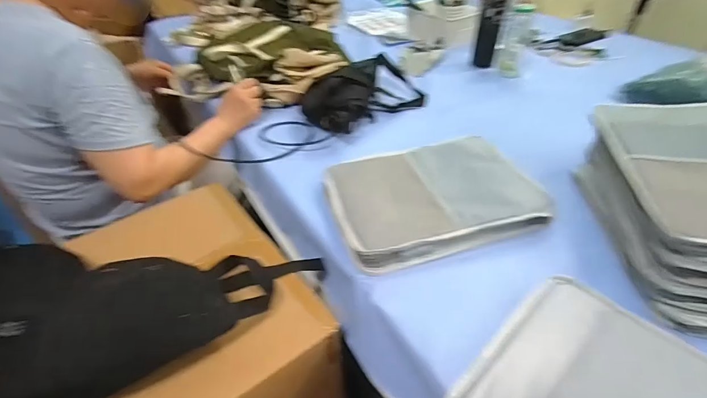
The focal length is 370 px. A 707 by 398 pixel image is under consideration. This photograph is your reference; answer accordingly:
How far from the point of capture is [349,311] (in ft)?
1.706

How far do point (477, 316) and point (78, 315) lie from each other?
44.7 centimetres

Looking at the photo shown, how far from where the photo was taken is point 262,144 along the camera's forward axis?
75.0cm

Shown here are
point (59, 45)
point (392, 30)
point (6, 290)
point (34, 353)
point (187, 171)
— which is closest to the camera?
point (34, 353)

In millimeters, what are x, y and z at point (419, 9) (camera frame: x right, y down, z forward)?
(217, -619, 1213)

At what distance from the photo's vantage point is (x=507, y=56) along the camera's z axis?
960 mm

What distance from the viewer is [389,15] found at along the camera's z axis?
142.0cm

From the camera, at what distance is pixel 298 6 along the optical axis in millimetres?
1255

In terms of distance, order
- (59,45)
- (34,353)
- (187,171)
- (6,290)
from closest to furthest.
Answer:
1. (34,353)
2. (6,290)
3. (59,45)
4. (187,171)

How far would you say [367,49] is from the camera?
1141 mm

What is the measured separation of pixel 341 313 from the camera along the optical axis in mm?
542

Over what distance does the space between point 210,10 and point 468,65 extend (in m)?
0.923

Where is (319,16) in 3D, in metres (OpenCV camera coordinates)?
(-0.120, -0.648, 1.313)

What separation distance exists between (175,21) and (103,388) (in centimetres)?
135.9

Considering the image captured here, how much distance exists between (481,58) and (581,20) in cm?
53.1

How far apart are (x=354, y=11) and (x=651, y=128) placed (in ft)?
4.151

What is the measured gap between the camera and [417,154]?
2.167 feet

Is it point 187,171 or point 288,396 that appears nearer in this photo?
point 288,396

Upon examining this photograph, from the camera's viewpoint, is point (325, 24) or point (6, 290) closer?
point (6, 290)

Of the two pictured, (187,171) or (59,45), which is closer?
(59,45)

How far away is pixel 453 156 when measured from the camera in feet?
2.117

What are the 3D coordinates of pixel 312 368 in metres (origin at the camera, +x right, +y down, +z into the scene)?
(-0.053, 0.223, 0.486)

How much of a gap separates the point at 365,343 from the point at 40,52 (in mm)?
633
